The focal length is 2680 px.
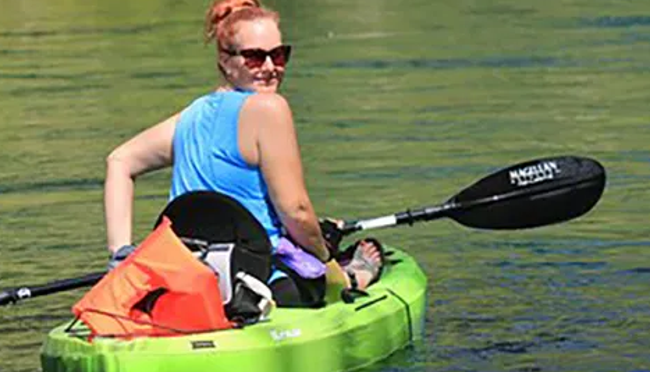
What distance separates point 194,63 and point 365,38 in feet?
7.03

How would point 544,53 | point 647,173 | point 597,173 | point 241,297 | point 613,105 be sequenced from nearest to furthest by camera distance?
point 241,297 → point 597,173 → point 647,173 → point 613,105 → point 544,53

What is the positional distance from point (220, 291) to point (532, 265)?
3.07m

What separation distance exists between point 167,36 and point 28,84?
342cm

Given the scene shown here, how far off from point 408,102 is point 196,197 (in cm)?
883

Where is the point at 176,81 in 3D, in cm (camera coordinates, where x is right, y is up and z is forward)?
(-112, 78, 2005)

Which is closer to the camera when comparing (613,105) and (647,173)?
(647,173)

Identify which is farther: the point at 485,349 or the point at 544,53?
the point at 544,53

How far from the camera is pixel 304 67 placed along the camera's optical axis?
20818mm

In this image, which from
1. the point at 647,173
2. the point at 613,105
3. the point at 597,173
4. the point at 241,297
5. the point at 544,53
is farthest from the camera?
the point at 544,53

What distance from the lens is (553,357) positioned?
402 inches

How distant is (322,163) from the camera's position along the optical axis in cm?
1559

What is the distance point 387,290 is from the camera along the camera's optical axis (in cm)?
1034

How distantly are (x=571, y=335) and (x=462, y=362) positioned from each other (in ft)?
2.10

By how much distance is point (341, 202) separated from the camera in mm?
14220

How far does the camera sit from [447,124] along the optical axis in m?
17.1

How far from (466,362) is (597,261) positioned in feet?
7.22

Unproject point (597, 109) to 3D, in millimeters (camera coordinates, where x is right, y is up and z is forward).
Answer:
(1794, 504, 17664)

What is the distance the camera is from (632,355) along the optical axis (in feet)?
33.4

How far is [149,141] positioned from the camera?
1000cm

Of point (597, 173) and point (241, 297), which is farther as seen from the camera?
point (597, 173)

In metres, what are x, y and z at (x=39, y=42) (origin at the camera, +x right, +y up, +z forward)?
(-2.50, 1.25, 23.39)

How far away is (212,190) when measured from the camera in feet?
32.0
